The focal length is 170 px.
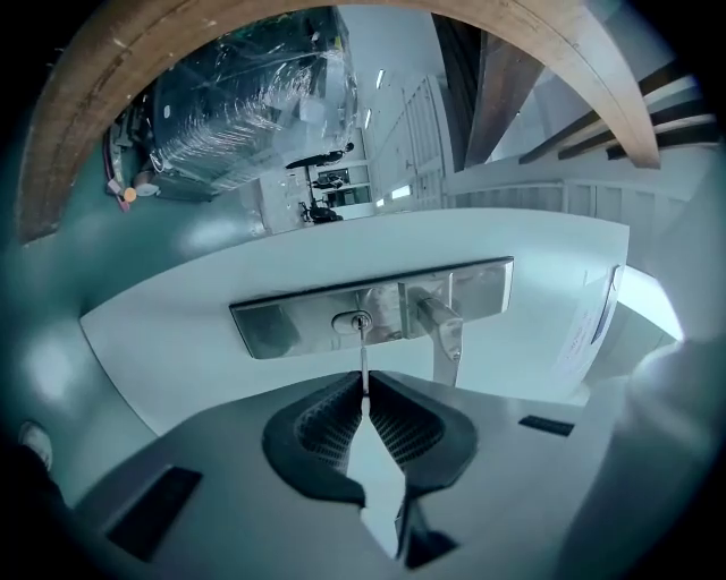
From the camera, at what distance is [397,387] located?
7.9 cm

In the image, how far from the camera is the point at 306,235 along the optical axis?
157 mm

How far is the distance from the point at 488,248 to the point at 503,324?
0.489 feet

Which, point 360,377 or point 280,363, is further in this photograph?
point 280,363

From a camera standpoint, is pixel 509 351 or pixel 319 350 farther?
pixel 509 351

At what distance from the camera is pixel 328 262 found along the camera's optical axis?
16.8cm

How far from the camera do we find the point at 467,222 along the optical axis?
0.17 meters

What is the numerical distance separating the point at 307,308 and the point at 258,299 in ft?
0.19

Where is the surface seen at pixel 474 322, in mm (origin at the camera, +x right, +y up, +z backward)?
(168, -45, -229)

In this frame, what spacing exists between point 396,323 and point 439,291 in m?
0.06

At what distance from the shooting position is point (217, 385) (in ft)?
0.70

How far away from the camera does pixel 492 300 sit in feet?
0.69

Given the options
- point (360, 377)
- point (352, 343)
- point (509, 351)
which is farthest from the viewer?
point (509, 351)

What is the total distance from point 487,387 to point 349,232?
1.404 feet

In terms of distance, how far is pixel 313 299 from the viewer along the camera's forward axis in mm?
173

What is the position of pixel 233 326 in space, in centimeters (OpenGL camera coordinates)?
(-16.0, -4.3, -17.9)

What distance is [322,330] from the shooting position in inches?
7.50

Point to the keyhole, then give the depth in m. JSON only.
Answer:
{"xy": [356, 323], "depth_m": 0.190}

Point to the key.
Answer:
(363,354)
